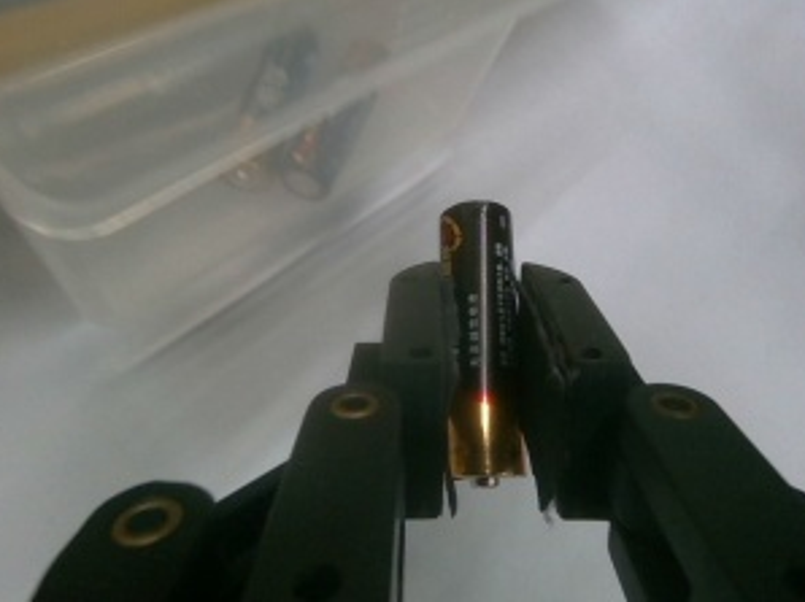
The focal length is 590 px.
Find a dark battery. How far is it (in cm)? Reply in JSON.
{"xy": [484, 444], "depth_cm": 8.4}
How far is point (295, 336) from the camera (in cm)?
16.1
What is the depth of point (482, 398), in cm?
8.6
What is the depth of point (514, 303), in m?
0.09
